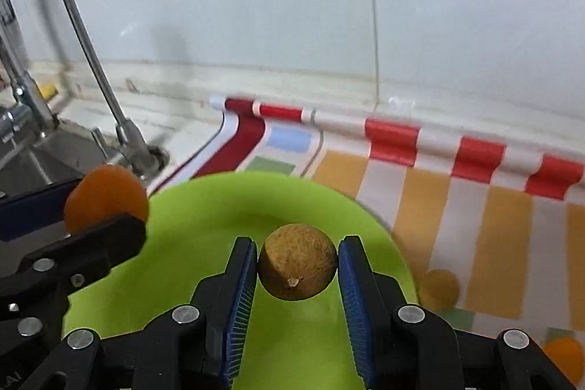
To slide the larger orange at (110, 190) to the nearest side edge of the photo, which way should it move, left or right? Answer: left
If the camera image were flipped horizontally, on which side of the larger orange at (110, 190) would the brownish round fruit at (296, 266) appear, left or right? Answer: left
